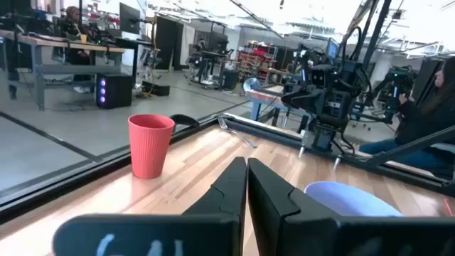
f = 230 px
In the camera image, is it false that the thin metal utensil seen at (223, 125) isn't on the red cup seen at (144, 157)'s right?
Yes.
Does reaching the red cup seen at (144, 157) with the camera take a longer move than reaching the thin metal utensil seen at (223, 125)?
No.
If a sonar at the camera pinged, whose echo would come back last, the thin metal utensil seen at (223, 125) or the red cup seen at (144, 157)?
The thin metal utensil.
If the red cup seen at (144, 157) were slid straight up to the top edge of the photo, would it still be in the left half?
Yes.
